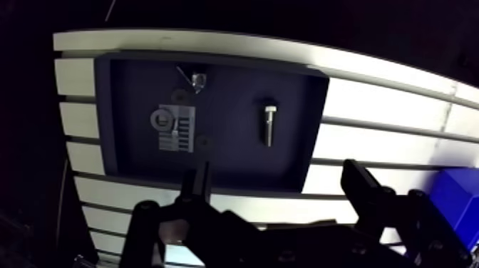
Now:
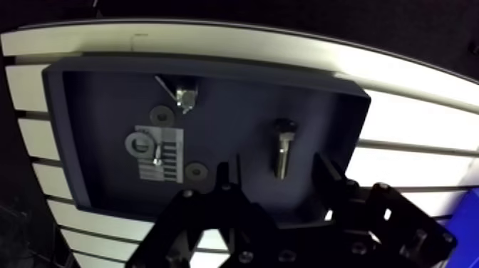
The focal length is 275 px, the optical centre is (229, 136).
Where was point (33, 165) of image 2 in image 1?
[67, 143]
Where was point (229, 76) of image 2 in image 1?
[228, 63]
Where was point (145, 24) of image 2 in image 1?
[170, 30]
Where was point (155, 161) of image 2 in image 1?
[172, 133]
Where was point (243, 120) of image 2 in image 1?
[239, 100]
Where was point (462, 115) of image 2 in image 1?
[419, 99]
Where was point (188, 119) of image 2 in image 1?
[199, 98]
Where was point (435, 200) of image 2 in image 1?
[407, 178]
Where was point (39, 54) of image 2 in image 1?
[85, 50]
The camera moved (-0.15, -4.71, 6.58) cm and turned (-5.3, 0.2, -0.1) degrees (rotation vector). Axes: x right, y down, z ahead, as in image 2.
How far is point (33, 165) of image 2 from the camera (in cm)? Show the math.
Match in image 1: (67, 143)
Lens distortion: too large to triangulate
Depth: about 22.0 cm
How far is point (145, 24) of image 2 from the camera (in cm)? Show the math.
Match in image 1: (170, 30)
Lens distortion: too large to triangulate
Depth: about 15.9 cm
